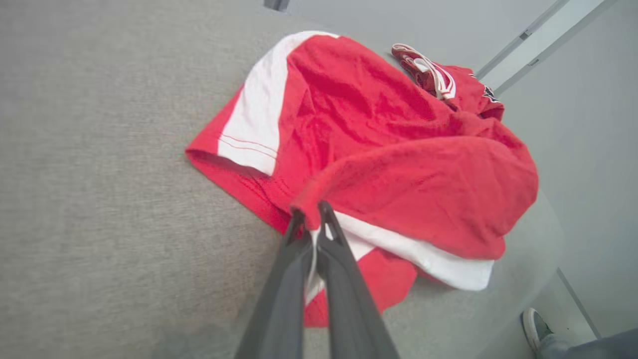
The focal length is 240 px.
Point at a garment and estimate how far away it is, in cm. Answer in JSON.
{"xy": [329, 131], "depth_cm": 21.5}
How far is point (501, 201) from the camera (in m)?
0.16
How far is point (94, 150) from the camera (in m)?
0.14
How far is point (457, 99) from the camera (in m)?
0.39
